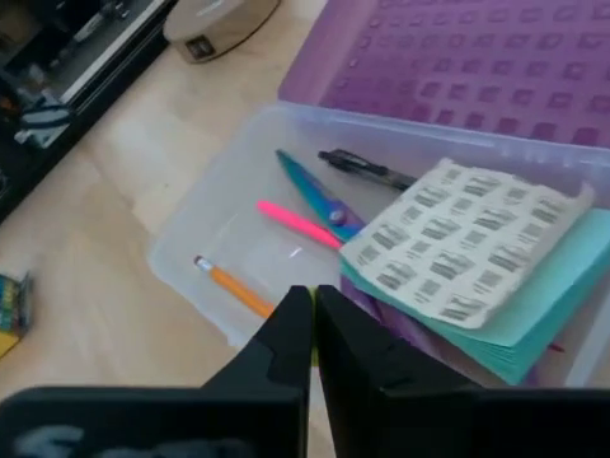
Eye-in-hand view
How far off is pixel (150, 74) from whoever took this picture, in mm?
480 mm
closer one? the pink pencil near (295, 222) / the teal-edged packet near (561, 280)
the teal-edged packet
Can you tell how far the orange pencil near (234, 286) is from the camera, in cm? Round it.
24 cm
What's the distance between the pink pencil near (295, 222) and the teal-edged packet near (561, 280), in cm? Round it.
13 cm
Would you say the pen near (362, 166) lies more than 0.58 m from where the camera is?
no
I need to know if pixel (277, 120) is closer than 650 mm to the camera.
yes
